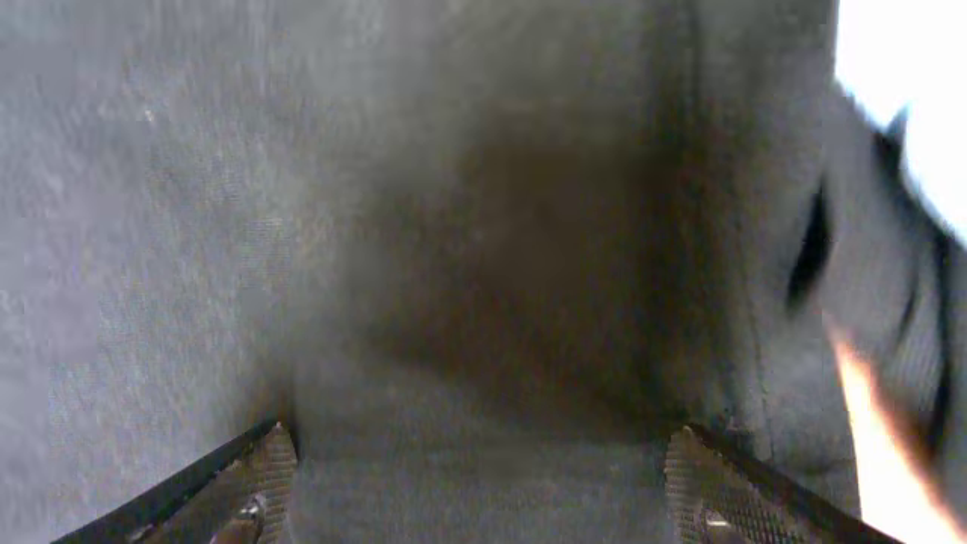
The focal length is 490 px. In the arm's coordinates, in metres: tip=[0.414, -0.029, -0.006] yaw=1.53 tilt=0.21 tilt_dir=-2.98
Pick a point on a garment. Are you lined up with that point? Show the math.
Garment: at (472, 231)
Going straight down, the gripper lands at: (478, 445)
Offset right in the image: about -0.001 m
Offset up in the image: about 0.043 m
Image right, in the arm's axes = (cos(yaw), sin(yaw)) = (cos(1.53), sin(1.53)) = (0.041, 0.999)
Image up, in the arm's axes = (-sin(yaw), cos(yaw)) = (-0.999, 0.041)
Move = offset right * image right + offset up * image up = -0.001 * (0.041, 0.999) + 0.043 * (-0.999, 0.041) = (-0.043, 0.001) m
Target = tip + move = (0.414, -0.029) + (-0.043, 0.001) = (0.371, -0.028) m
Distance to move = sqrt((-0.043)^2 + 0.001^2) = 0.043 m
Lined up (within 0.02 m)? 0.043 >= 0.02, so no
